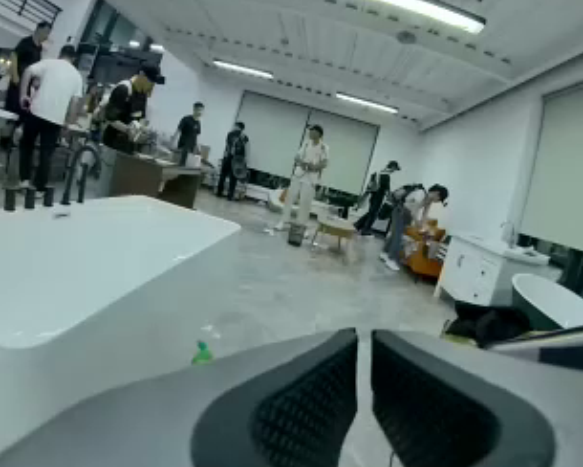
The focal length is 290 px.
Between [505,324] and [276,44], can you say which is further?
[276,44]

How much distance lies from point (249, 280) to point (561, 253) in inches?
118.51

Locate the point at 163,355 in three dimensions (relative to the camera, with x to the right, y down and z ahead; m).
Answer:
(-0.503, 0.472, 1.106)

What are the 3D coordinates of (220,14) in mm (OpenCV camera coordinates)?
(-1209, -3175, 3625)

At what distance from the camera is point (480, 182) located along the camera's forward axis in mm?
3266

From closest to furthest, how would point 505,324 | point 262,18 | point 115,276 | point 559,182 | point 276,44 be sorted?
point 115,276 < point 505,324 < point 559,182 < point 262,18 < point 276,44

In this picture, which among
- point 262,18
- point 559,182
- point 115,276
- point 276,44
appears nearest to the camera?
point 115,276

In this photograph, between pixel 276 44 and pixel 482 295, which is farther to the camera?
pixel 276 44

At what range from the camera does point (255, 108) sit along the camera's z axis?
5395 mm

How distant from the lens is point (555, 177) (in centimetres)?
210.6

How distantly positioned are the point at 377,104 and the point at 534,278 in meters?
4.085

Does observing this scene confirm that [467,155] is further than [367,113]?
No

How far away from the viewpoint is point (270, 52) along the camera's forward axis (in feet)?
15.206

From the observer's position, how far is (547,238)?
2.161 meters

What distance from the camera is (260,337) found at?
5.719 ft

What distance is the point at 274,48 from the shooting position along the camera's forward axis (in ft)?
14.614

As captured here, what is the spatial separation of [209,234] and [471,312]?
1396 millimetres

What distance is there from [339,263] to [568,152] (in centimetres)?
292.8

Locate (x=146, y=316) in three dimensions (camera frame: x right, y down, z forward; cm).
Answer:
(-45.9, 26.5, 90.3)

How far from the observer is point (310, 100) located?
507.9cm

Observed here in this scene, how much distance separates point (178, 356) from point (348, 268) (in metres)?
2.513

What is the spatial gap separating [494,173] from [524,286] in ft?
6.605

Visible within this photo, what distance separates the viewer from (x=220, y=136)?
18.400 ft
